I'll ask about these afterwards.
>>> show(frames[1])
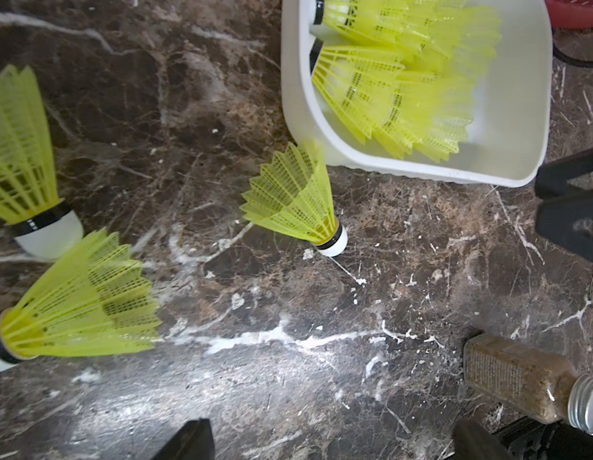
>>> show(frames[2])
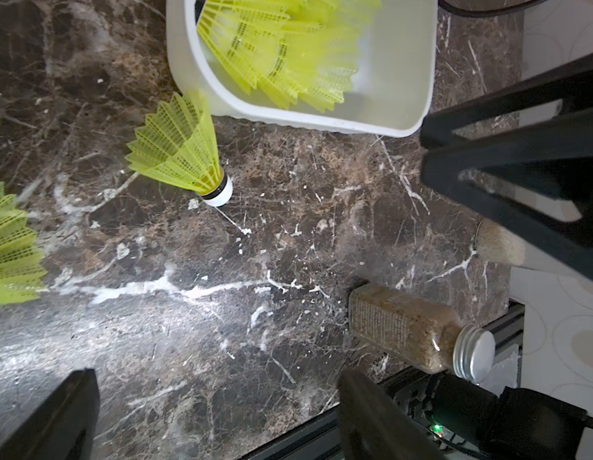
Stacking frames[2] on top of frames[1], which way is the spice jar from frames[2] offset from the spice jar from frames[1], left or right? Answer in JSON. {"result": "left"}
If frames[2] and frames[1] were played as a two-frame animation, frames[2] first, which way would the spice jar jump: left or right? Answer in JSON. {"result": "right"}
